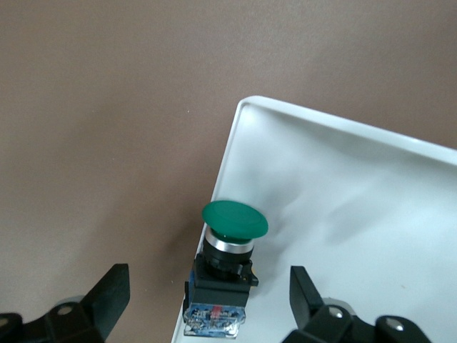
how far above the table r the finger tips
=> 9.7 cm
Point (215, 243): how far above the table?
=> 7.1 cm
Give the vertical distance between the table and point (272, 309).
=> 1.6 cm
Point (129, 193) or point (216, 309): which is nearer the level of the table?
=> Point (129, 193)
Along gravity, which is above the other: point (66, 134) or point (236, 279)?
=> Point (236, 279)
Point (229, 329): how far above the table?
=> 7.1 cm
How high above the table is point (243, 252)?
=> 6.7 cm
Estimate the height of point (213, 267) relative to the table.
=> 7.2 cm
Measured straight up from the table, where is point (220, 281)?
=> 7.7 cm
